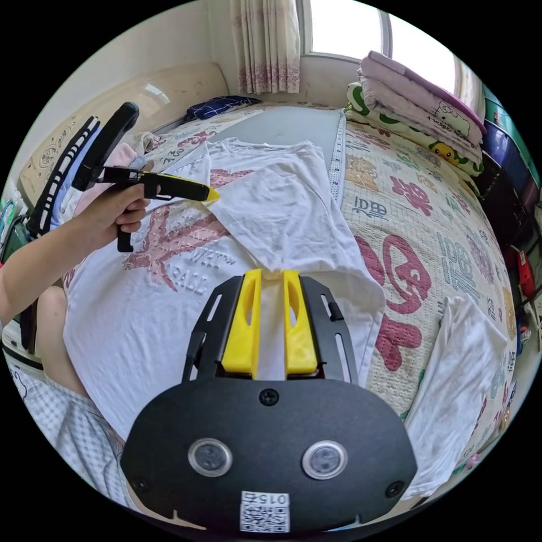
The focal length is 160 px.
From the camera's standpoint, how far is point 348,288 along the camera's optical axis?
188 millimetres

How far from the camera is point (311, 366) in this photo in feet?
0.194

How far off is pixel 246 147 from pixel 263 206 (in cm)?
28.6

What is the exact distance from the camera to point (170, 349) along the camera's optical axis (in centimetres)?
14.2

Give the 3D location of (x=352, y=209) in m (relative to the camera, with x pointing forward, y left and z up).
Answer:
(0.258, -0.149, 0.121)

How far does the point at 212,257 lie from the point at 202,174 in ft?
0.789

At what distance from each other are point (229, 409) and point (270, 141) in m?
0.557

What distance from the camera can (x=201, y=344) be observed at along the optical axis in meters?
0.068

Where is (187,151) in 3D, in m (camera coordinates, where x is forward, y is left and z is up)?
(0.448, 0.318, 0.465)

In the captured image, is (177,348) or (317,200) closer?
(177,348)

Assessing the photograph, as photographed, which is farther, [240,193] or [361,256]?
[240,193]

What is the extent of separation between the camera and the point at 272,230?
0.220 metres

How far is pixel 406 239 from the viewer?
0.223 meters

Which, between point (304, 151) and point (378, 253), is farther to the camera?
point (304, 151)

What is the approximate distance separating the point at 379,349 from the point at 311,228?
0.187 metres

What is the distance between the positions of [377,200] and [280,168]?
0.707 feet

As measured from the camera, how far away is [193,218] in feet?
0.791

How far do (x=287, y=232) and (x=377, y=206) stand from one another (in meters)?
0.210

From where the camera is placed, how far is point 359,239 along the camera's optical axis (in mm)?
229

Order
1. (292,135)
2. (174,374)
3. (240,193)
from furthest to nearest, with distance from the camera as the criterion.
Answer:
(292,135)
(240,193)
(174,374)

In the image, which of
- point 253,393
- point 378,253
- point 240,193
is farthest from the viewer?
point 240,193

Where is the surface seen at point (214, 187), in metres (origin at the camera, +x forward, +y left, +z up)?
(0.278, 0.114, 0.174)

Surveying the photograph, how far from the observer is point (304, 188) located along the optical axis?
0.256 meters
